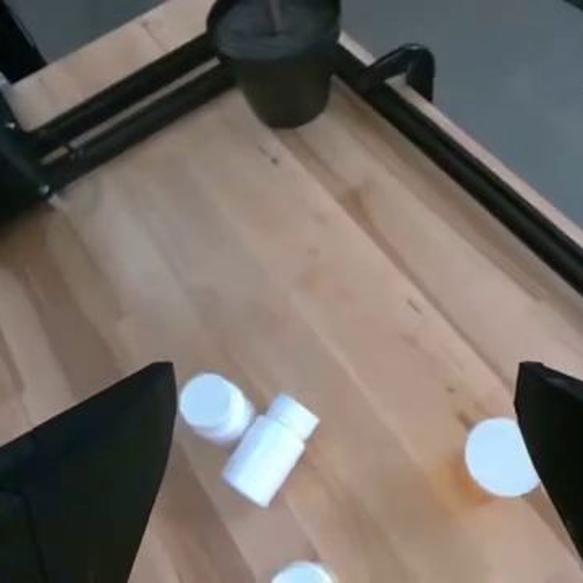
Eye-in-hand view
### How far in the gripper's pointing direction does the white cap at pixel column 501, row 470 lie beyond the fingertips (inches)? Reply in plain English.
The along-axis distance from the fingertips to the white cap at pixel column 501, row 470 works out to 5.9 inches.

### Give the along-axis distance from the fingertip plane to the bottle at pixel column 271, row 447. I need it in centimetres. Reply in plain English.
Along where the gripper points, the separation between its tips and the bottle at pixel column 271, row 447 is 19.6 centimetres.

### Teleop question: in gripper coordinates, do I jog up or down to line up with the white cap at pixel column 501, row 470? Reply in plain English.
In the gripper's own frame, pointing straight at the white cap at pixel column 501, row 470 requires the gripper to move down.

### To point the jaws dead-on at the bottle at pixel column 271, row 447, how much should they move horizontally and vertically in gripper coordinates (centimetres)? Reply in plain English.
To center the bottle at pixel column 271, row 447 on the tool axis, the gripper moves 3.3 centimetres left and 16.5 centimetres down.

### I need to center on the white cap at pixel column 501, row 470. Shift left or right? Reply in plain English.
For alignment with the white cap at pixel column 501, row 470, the direction of travel is right.

